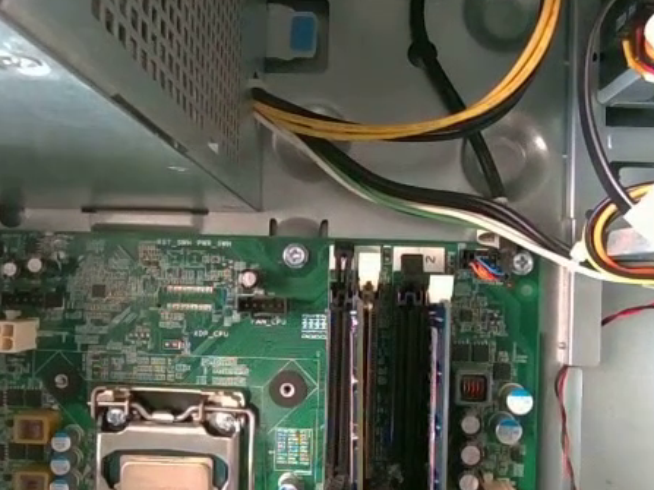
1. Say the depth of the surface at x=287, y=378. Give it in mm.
185 millimeters.
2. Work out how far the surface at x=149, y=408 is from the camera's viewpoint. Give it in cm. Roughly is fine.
18 centimeters.
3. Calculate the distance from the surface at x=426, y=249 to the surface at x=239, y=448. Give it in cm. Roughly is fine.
9 centimeters.
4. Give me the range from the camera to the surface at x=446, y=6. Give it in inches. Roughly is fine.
8 inches.
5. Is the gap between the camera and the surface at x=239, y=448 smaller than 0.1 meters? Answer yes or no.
No.
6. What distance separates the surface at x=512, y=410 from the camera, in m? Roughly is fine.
0.17 meters.
